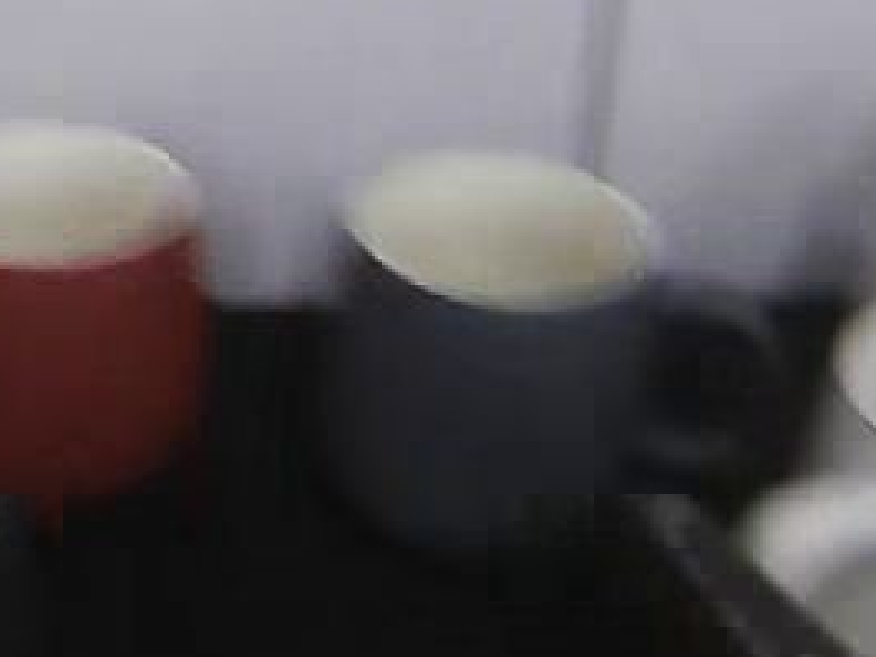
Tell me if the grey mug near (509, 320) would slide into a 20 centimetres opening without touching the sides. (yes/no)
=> yes
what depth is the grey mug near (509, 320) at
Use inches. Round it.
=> Relative to the camera, the grey mug near (509, 320) sits at a depth of 16 inches.
